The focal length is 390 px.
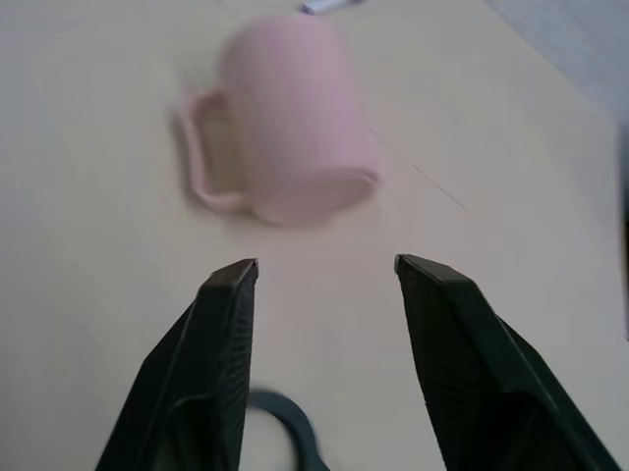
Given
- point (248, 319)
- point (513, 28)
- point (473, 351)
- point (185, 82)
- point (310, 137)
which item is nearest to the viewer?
point (473, 351)

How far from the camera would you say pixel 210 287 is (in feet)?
0.247

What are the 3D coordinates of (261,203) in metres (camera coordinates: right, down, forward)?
(-0.024, -0.016, 0.206)

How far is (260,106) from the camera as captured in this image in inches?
7.78

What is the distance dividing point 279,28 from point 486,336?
0.190 m

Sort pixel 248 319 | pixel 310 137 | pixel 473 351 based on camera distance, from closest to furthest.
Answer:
pixel 473 351
pixel 248 319
pixel 310 137

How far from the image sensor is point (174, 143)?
0.779 ft

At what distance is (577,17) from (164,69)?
24.07 inches

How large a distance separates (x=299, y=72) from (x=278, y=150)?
0.042 meters

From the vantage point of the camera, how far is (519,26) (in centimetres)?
59.7

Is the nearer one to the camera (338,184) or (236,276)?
(236,276)

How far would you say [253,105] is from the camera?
7.88 inches

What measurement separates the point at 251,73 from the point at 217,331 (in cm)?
16.9

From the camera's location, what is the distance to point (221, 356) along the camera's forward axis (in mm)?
62

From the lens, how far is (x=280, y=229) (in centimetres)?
24.4

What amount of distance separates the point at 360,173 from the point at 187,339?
14.3cm

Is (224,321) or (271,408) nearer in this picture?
(224,321)

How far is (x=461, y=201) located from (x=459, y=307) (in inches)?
11.59

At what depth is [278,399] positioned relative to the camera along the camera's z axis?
0.198 meters

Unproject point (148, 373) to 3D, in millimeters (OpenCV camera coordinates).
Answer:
(-26, 23, 64)

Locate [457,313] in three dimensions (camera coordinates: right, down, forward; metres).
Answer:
(0.026, 0.014, 0.067)

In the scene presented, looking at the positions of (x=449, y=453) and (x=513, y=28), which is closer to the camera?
(x=449, y=453)

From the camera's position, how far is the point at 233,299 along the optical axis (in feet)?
0.238
